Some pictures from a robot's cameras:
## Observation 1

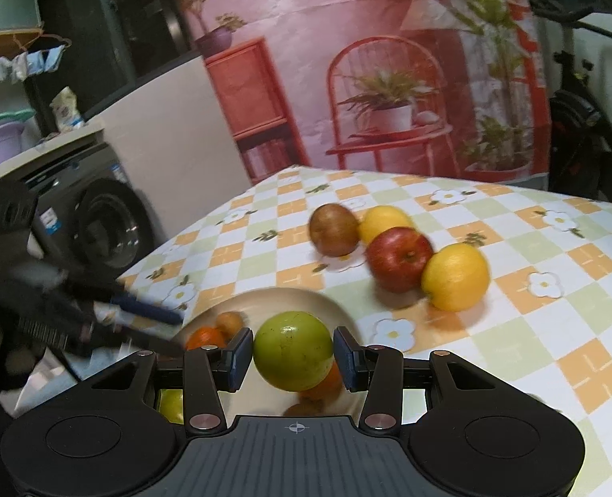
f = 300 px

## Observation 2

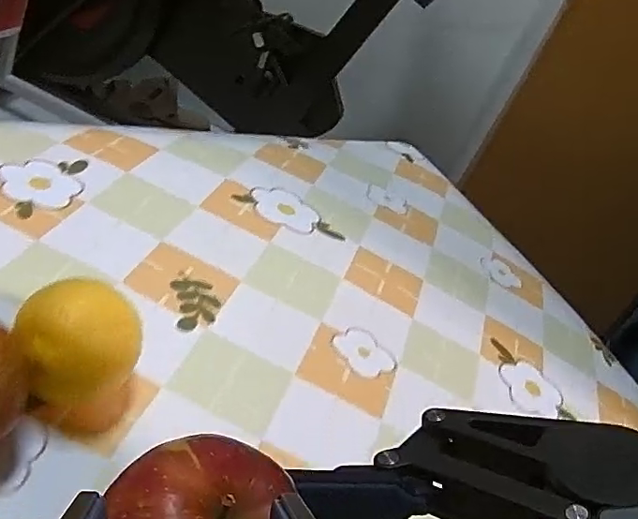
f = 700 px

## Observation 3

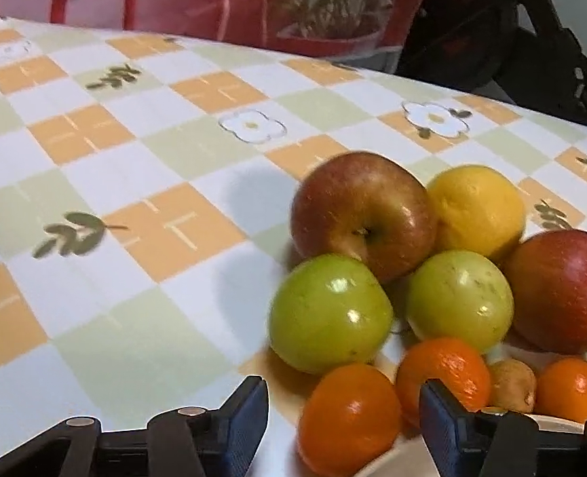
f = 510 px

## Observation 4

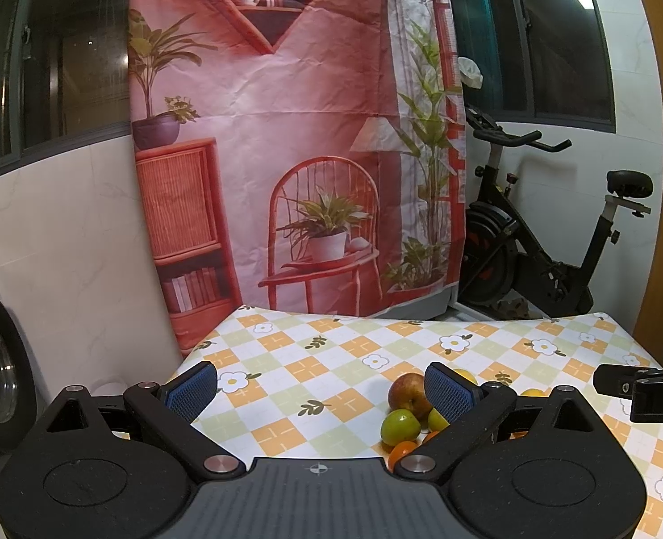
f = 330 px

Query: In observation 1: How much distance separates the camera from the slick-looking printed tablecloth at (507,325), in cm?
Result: 20.3
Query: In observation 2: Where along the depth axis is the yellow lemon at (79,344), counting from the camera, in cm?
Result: 27.5
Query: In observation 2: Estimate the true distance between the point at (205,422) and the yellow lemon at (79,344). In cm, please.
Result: 8.4
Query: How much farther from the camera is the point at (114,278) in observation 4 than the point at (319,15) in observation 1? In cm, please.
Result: 28.7
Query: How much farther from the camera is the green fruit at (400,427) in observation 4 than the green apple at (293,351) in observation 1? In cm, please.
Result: 22.6
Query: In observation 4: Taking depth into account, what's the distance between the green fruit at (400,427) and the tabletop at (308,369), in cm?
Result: 21.2
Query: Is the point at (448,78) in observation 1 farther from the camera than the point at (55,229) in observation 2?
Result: Yep
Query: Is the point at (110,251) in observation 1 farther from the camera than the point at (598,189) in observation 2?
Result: Yep
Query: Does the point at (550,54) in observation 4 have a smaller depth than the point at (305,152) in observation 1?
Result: Nope
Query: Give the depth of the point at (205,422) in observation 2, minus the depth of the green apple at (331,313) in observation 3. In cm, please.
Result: 14.9
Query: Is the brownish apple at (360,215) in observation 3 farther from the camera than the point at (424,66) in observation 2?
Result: Nope
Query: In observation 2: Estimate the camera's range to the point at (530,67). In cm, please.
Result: 90.2
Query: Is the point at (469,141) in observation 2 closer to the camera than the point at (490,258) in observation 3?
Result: Nope
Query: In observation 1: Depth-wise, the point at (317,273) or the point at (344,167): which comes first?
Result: point at (317,273)
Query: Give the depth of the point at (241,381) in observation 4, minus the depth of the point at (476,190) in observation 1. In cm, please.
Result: 9.3
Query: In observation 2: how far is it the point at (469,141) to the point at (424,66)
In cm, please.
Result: 19.5
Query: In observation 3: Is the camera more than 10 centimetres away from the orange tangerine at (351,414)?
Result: Yep
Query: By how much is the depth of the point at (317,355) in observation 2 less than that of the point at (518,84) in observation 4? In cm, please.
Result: 101.4
